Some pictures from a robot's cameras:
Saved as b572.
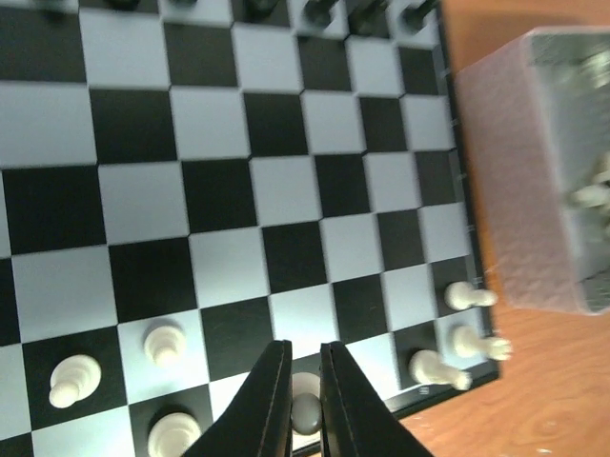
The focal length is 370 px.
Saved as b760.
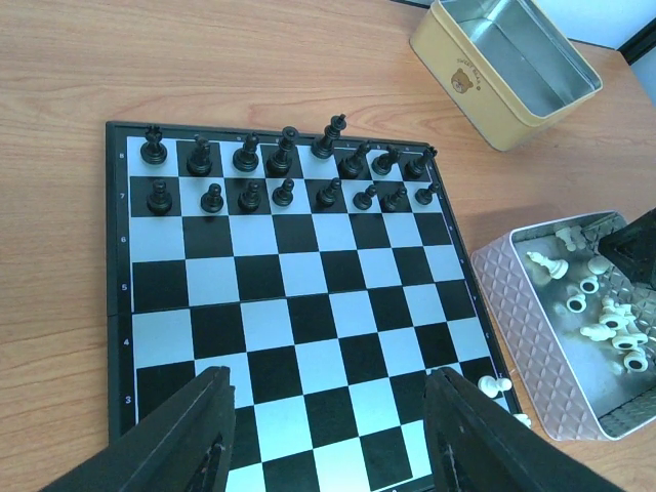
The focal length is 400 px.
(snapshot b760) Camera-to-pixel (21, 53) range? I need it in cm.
29.5

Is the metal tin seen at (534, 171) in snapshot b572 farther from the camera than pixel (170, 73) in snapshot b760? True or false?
false

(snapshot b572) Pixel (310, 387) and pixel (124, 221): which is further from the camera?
pixel (124, 221)

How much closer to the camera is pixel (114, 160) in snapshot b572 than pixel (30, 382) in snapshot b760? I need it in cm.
6.8

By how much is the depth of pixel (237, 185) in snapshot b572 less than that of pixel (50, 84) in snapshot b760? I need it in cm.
12.4

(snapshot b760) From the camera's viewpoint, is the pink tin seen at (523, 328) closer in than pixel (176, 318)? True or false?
false

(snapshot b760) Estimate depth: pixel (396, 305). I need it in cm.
30.2

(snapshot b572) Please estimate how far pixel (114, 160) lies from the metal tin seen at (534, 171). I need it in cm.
22.1

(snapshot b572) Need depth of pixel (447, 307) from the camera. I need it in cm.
21.2

